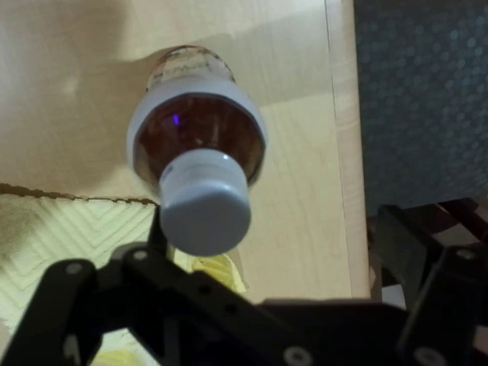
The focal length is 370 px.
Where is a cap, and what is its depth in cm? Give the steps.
Location: (206, 216)
Opposite edges: (202, 148), (207, 256)
Span in the image = √((207 - 202)² + (256 - 148)²) = 108 px
True span ≈ 4.1 cm
Depth = focal length · true span / span in the image = 370 · 4.1 / 108 = 14.0 cm
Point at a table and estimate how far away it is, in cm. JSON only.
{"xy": [298, 203], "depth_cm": 36.9}
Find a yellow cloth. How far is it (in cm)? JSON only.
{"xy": [53, 238], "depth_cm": 33.6}
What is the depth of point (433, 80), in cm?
61.7
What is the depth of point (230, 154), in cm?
15.5
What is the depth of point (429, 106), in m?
0.64
